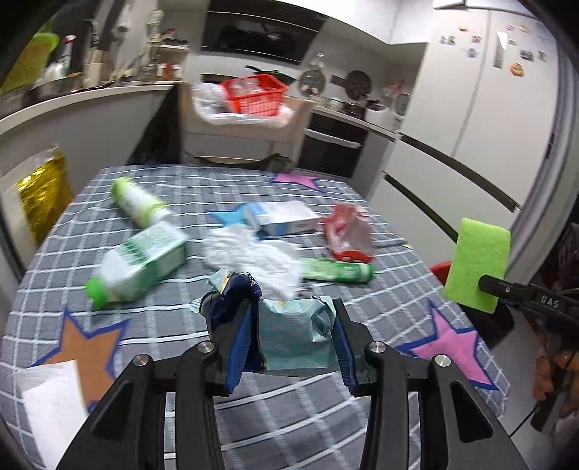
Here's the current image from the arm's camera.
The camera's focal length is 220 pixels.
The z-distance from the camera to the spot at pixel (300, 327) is 103 millimetres.
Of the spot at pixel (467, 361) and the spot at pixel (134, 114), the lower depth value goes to the spot at pixel (467, 361).
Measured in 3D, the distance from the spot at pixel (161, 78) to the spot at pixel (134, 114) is 677 millimetres.
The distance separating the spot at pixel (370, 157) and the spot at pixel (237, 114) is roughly 1359 millimetres.
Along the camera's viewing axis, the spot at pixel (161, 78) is 1113 millimetres out.
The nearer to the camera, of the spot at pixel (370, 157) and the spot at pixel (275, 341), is the spot at pixel (275, 341).
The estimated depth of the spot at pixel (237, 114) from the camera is 488 millimetres.
